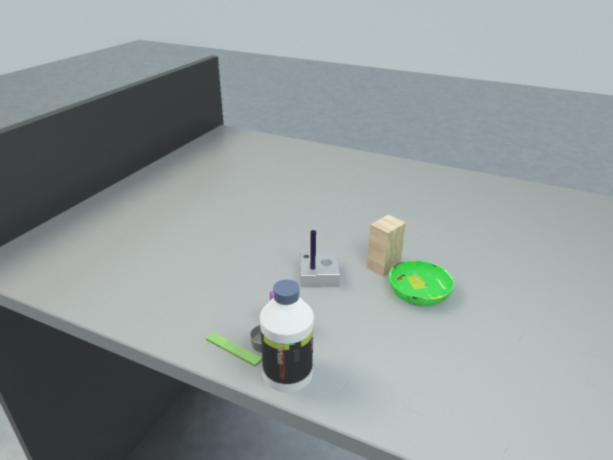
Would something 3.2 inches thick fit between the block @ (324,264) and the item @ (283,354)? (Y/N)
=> Y
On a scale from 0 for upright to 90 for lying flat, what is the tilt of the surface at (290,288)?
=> ~89°
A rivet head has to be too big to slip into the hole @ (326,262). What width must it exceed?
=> ~0.7 inches
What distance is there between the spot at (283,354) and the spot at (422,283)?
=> ~12.2 inches
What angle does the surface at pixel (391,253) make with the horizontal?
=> ~90°
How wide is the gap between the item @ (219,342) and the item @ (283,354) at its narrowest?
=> ~0.3 inches
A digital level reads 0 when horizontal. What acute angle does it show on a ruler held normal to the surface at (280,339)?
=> ~0°
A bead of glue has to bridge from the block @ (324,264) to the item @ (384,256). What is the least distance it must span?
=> ~2.0 inches
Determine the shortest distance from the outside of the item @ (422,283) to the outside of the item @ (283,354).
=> ~7.1 inches
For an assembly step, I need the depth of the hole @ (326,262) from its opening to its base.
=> ~0.4 inches
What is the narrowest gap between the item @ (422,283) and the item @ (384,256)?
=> ~0.4 inches
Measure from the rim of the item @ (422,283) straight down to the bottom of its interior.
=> ~0.8 inches
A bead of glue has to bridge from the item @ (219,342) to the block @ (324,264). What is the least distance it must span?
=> ~6.1 inches
